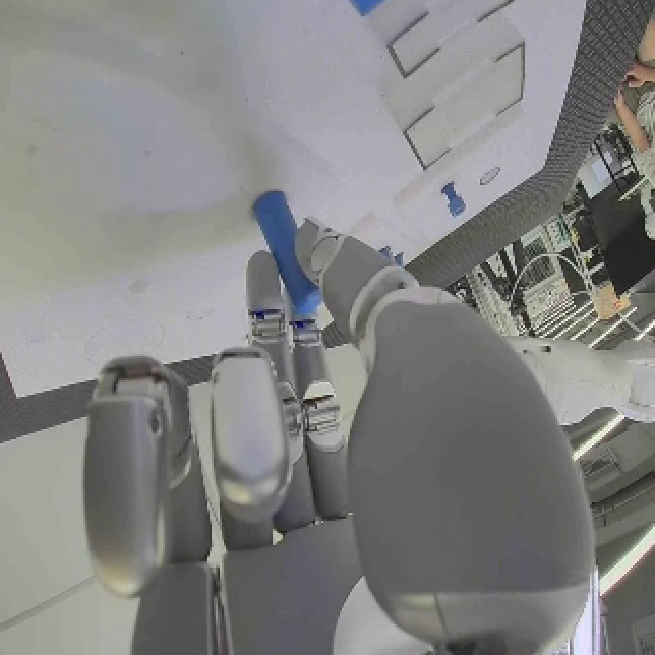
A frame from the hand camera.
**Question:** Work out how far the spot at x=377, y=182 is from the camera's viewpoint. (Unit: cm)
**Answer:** About 17.1 cm

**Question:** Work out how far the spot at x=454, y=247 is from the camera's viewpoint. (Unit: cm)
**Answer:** About 38.5 cm

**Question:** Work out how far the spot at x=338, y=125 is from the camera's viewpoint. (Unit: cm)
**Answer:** About 11.9 cm

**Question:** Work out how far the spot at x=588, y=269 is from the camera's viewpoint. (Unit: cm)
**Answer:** About 222.1 cm

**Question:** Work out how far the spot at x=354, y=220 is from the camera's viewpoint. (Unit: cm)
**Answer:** About 20.3 cm

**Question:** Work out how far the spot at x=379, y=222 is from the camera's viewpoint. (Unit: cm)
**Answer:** About 21.7 cm

